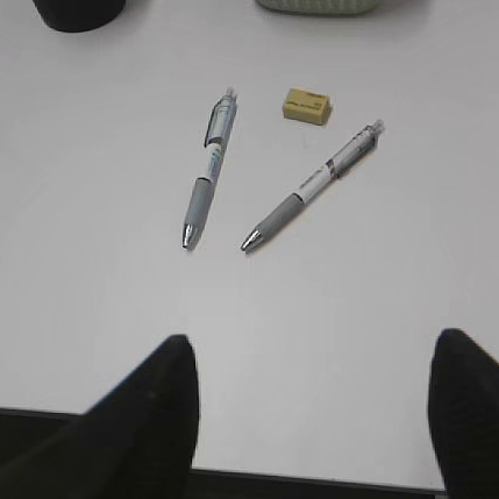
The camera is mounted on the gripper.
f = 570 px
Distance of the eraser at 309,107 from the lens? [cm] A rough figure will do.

43 cm.

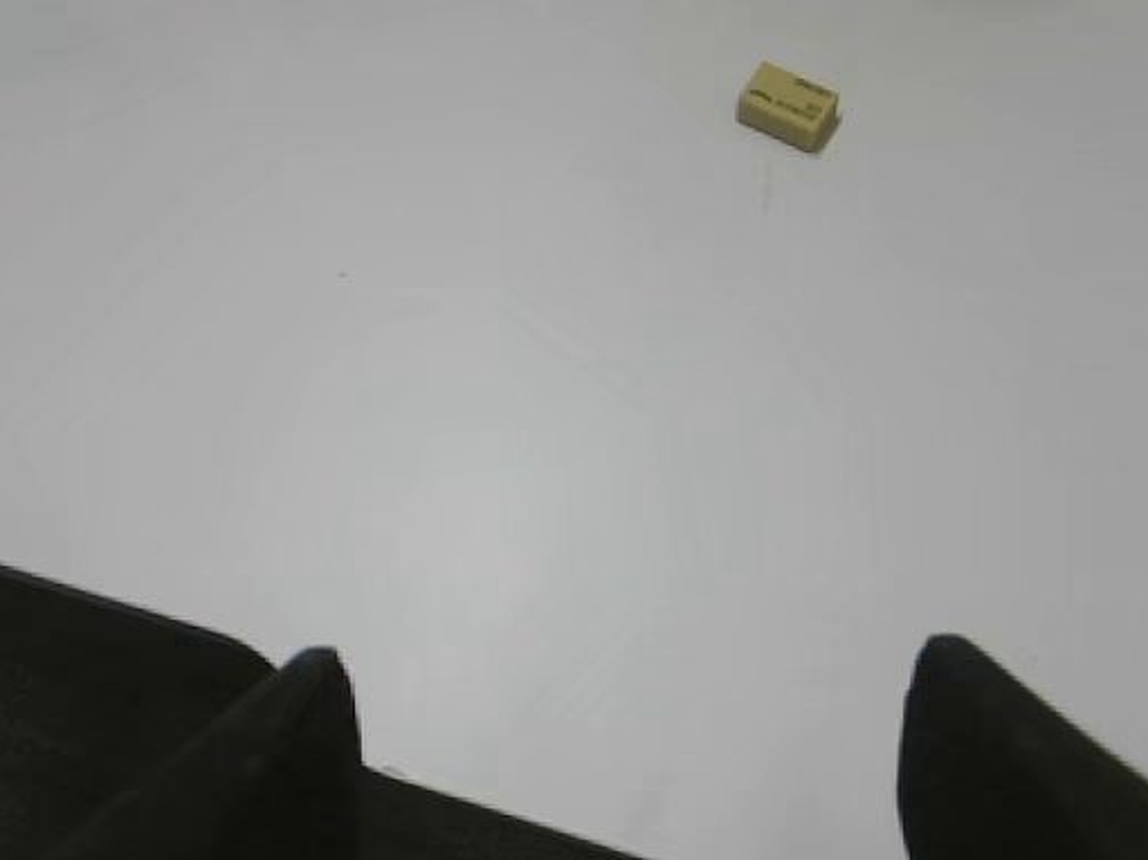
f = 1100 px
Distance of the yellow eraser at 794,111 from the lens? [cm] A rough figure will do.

39 cm.

